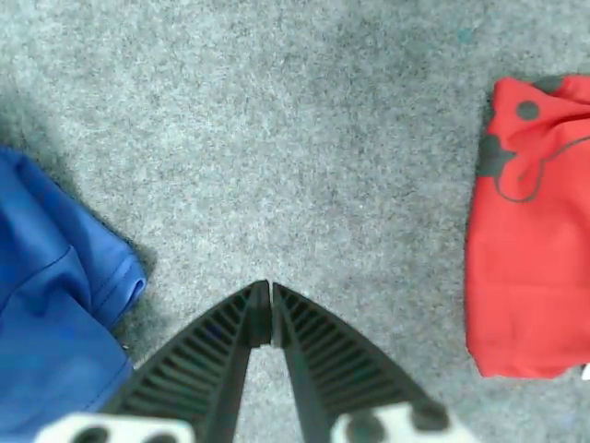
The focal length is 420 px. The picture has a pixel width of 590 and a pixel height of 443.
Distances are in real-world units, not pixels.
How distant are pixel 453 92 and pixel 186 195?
0.149 metres

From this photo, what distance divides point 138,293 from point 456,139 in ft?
0.617

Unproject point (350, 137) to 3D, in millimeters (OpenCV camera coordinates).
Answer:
(29, -45, 218)

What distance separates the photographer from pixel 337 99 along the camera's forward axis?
0.214 metres

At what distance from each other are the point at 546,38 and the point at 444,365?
184mm

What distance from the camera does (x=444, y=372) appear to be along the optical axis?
0.813 feet

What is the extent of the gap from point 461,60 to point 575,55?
59 mm

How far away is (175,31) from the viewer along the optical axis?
20.7cm

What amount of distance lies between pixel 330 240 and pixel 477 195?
0.079 m

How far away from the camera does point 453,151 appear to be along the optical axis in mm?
220

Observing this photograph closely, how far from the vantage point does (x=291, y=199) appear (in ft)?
0.736

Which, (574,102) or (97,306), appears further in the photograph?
(97,306)

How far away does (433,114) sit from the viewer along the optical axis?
21.6 centimetres

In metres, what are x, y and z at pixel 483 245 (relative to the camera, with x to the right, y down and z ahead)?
(0.097, 0.011, 0.216)

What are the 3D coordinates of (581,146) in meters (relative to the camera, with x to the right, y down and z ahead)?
(0.137, -0.037, 0.199)

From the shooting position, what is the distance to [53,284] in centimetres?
20.5

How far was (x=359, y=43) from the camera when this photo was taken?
209 millimetres

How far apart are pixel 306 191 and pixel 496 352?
0.135m

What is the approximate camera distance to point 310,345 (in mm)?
101
